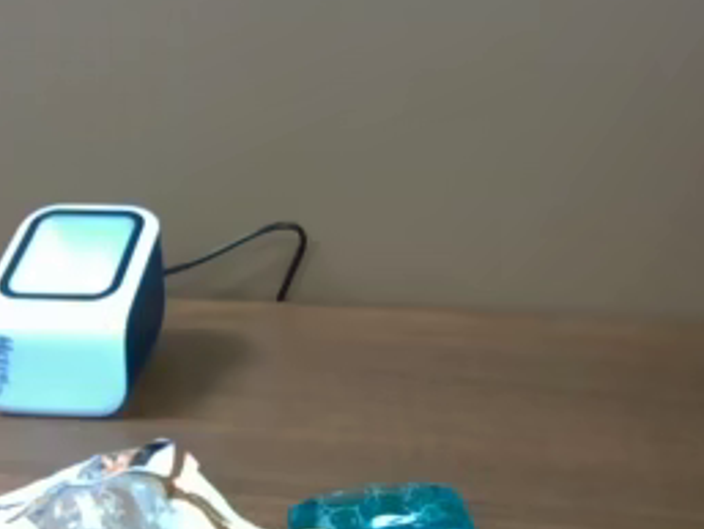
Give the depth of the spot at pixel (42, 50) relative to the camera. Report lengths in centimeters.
Somewhere near 59.8 cm.
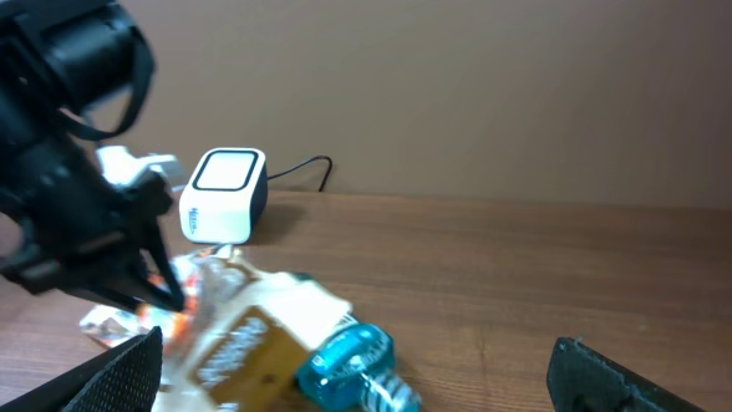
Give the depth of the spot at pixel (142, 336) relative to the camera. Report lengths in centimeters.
Somewhere near 8.9 cm.
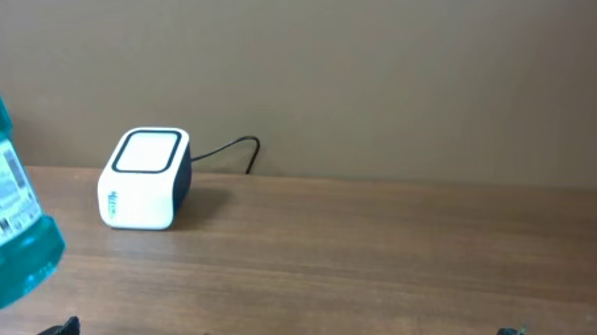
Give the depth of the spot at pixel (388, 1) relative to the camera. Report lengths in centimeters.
Somewhere near 53.2 cm.
